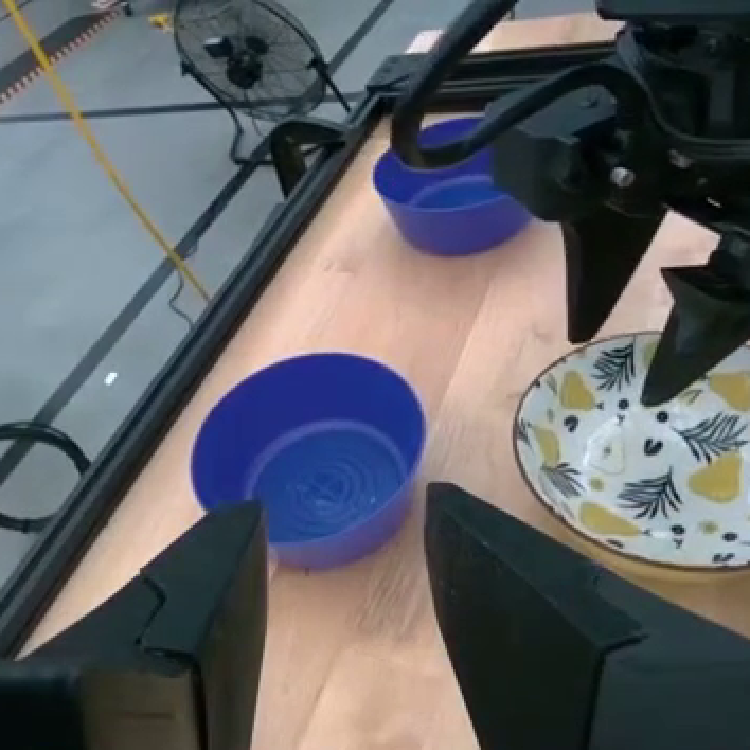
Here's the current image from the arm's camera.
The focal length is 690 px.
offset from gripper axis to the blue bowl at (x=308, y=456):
Right by 0.8 centimeters / down by 11.6 centimeters
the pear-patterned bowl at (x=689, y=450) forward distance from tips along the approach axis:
19.1 centimeters
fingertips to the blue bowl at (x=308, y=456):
28.5 centimeters
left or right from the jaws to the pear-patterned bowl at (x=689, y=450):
Right
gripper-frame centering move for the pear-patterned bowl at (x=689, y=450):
Right by 18.1 centimeters / down by 7.9 centimeters
